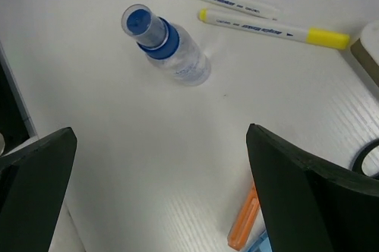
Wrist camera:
<question>Does the close-lying pens @ (272,31) appear on the right-hand side relative to the gripper?
(1) Yes (2) No</question>
<answer>1</answer>
<question>How far are the gripper fingertips from the nudged bottle @ (166,46)?
(1) 11.8 cm (2) 5.2 cm (3) 7.8 cm (4) 17.9 cm</question>
<answer>2</answer>
<question>Is the close-lying pens @ (272,31) still farther away than 20 cm along the line the tool tip is pointing?
(1) No (2) Yes</question>
<answer>1</answer>
